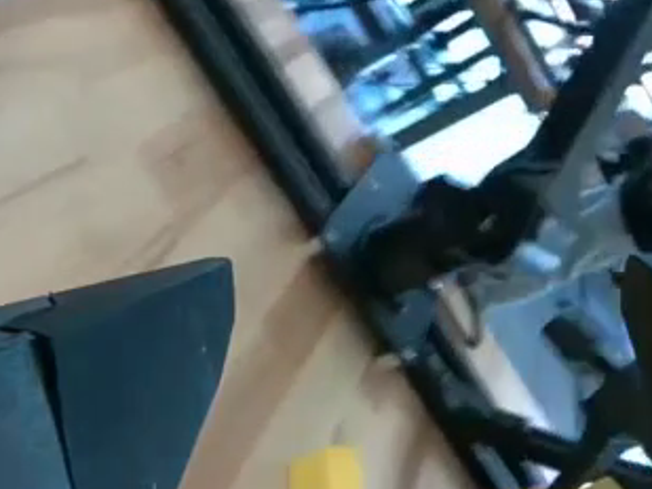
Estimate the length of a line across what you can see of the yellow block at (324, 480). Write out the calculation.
Physical span ≈ 4.1 cm
Edge pixels: (291, 485), (362, 475)
Span in pixels = √((362 - 291)² + (485 - 475)²) = 72 px
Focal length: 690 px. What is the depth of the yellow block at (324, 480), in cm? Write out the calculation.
Distance = focal length × physical span / span in pixels = 690 × 4.1 / 72 = 39.3 cm
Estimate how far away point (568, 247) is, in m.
0.486
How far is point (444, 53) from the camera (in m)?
2.993
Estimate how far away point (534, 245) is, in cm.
46.8
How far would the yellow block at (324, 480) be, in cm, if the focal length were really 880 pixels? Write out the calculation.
Distance = focal length × physical span / span in pixels = 880 × 4.1 / 72 = 50.1 cm
